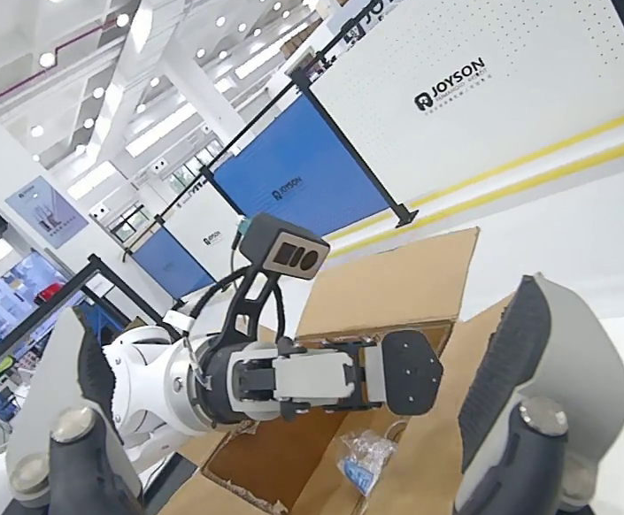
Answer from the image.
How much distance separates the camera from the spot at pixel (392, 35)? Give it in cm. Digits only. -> 215.6
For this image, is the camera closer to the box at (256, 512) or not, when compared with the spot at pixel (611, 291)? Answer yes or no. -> Yes
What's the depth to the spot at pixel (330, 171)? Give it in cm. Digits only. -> 295.9
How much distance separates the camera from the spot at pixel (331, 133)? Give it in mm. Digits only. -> 2739
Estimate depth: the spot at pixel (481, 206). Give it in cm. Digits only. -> 227.2
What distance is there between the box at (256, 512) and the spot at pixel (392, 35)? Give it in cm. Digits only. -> 225.4
